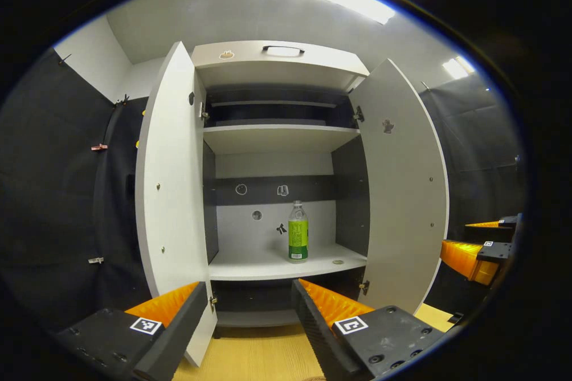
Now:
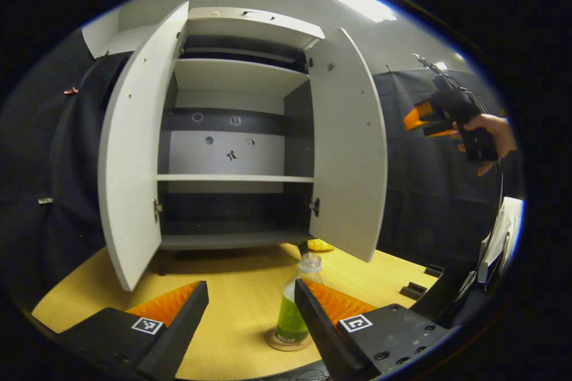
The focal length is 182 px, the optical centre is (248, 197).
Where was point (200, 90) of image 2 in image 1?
[240, 154]
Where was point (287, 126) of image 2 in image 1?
[338, 187]
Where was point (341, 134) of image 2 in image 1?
[398, 222]
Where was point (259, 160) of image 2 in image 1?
[310, 233]
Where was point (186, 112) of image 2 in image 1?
[229, 184]
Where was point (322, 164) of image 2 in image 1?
[375, 248]
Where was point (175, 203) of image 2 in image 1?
hidden
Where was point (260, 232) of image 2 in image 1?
hidden
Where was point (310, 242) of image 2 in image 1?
hidden
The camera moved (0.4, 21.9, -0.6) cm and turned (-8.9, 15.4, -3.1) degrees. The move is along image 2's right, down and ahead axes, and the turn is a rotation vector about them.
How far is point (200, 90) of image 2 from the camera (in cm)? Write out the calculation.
Same point in image 1: (240, 154)
Lens distortion: too large to triangulate
Estimated depth ≈ 65.9 cm
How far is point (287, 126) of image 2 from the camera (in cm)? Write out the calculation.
Same point in image 1: (338, 187)
Lens distortion: too large to triangulate
Estimated depth ≈ 73.5 cm
